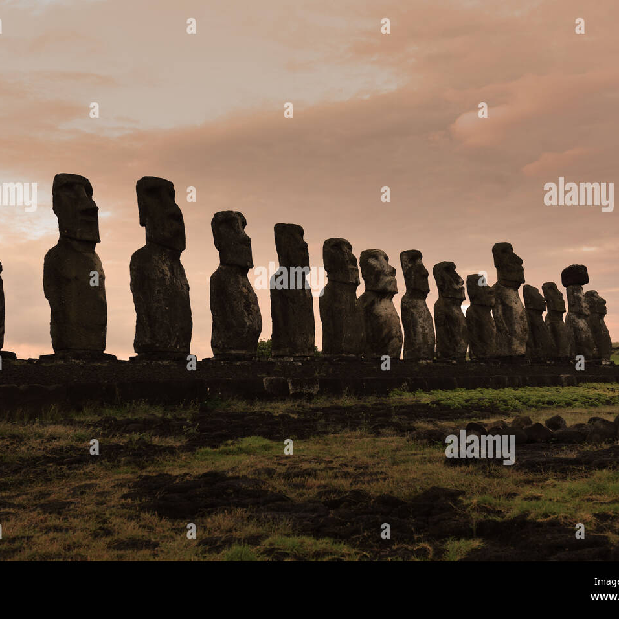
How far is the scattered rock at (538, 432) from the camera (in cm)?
798.8
